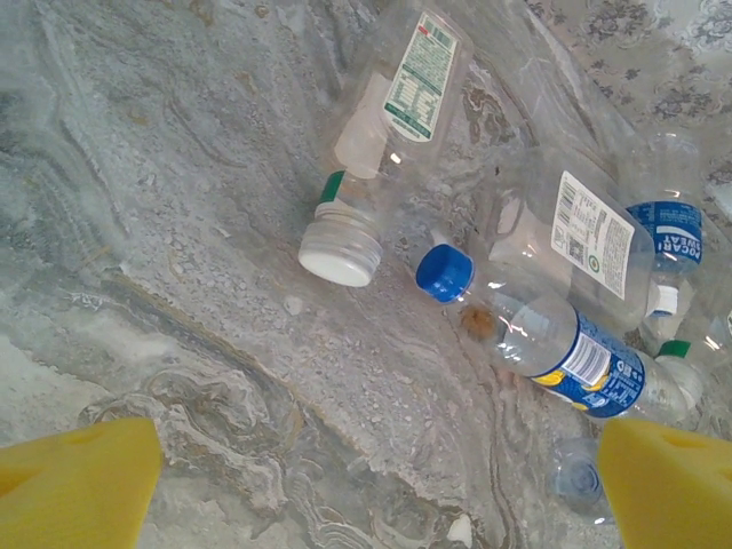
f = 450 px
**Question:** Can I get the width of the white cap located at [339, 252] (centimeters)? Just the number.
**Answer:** 3.9

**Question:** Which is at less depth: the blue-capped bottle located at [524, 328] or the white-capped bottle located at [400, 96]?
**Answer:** white-capped bottle

